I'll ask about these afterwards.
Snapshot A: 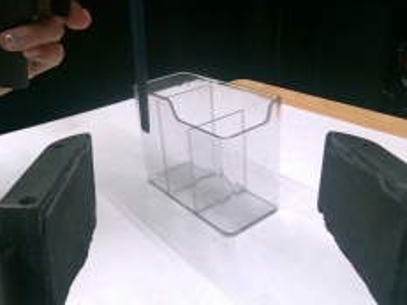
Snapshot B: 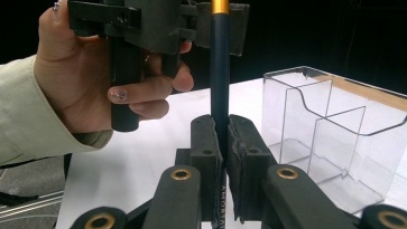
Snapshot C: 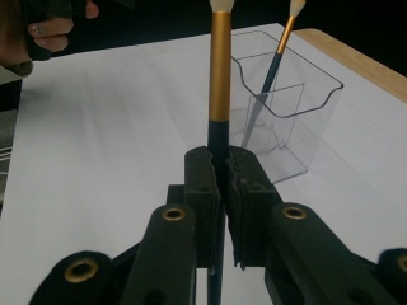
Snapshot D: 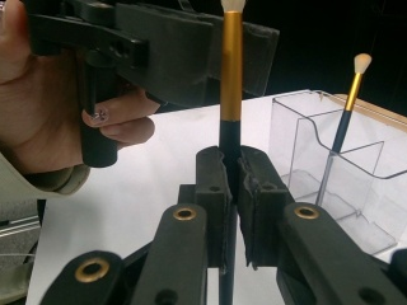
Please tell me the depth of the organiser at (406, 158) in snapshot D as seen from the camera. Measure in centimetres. 21.3cm
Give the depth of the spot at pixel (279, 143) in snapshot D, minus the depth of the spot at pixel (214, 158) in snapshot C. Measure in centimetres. 18.5cm
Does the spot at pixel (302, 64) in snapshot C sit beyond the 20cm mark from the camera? yes
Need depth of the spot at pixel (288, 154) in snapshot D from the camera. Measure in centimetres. 26.3cm
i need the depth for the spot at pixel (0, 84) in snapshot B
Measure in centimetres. 20.7cm
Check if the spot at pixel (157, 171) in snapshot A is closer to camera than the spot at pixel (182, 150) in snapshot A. no
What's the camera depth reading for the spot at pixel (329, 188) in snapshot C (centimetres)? 27.8cm
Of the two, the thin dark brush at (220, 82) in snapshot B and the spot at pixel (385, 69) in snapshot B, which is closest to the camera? the thin dark brush at (220, 82) in snapshot B
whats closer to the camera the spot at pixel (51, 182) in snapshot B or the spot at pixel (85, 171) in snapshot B the spot at pixel (85, 171) in snapshot B
